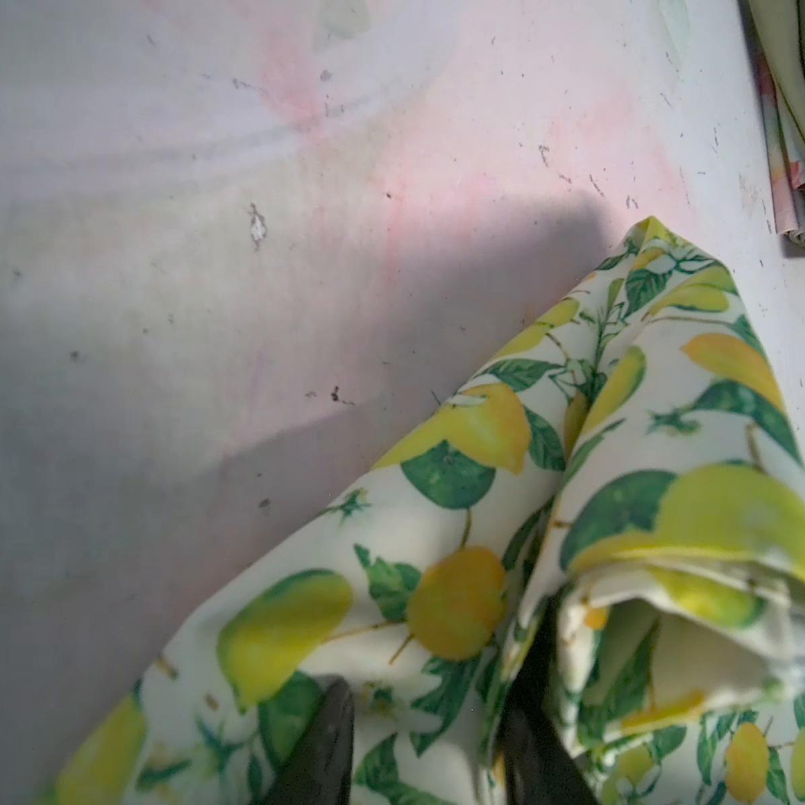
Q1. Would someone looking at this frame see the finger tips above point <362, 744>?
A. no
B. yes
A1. B.

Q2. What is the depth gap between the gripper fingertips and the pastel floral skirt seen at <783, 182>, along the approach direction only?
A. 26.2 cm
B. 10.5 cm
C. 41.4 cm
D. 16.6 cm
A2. A.

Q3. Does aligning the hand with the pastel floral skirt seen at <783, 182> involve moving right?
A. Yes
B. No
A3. A.

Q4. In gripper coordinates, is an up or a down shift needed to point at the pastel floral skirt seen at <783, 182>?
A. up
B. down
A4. A.

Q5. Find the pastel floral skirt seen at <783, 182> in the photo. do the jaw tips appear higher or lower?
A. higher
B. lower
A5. B.

